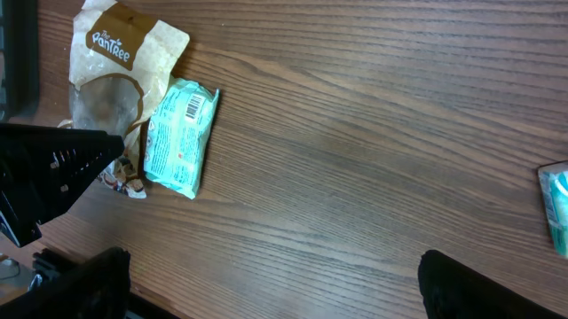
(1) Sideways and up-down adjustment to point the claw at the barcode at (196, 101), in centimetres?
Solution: Left 9.1 cm, up 0.0 cm
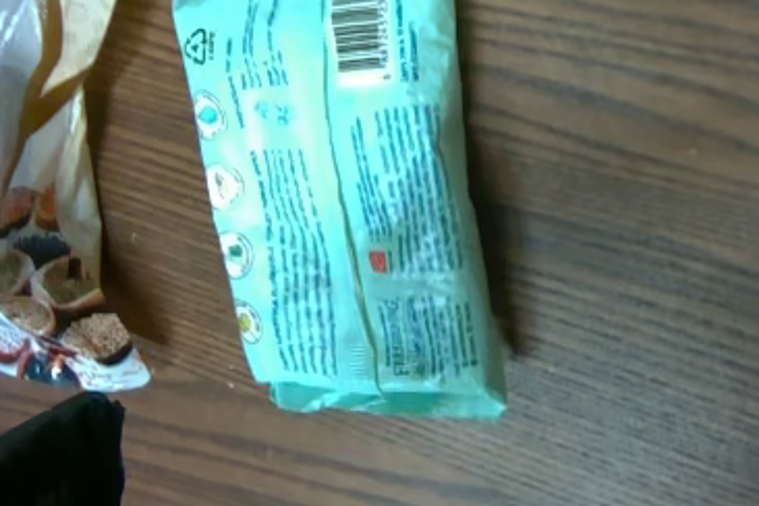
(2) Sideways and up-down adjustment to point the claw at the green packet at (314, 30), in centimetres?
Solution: Left 3.8 cm, up 3.9 cm
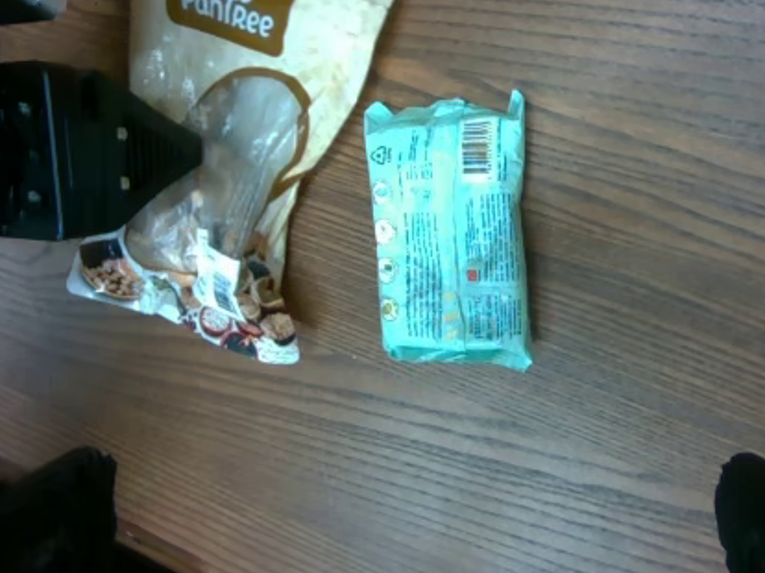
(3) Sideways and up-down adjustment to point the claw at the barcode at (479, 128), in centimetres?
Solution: Right 2.1 cm, up 1.4 cm
